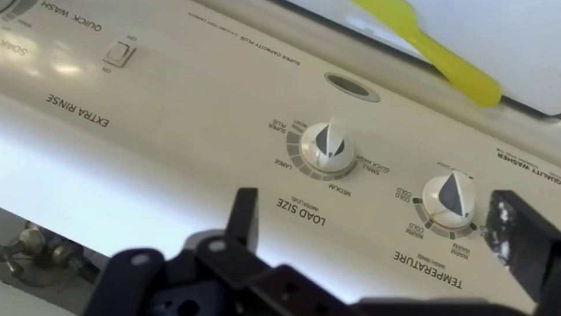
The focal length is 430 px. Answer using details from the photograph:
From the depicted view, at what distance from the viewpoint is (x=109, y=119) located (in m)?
0.296

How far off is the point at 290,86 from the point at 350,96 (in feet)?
0.158

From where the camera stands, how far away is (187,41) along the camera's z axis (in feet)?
1.091

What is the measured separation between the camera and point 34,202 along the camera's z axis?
0.932 ft

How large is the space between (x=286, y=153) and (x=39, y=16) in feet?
0.677

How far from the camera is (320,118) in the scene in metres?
0.322

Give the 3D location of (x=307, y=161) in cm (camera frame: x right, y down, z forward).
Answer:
(2.0, 0.3, 30.2)

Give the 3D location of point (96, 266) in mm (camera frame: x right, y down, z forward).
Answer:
(-210, 123, 493)

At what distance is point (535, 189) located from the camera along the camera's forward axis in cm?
32.9

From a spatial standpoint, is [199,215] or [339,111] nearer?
[199,215]

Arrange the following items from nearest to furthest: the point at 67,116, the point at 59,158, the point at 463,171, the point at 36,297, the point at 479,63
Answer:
the point at 59,158, the point at 67,116, the point at 463,171, the point at 479,63, the point at 36,297

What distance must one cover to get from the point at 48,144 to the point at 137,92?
68mm

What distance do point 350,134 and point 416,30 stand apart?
0.109 m

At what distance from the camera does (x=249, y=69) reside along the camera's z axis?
1.088 ft

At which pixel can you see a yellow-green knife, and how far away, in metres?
(416,34), 0.349 metres

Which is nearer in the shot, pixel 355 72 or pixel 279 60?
pixel 279 60

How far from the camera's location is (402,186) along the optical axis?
0.308m

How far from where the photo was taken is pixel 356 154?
0.313 m
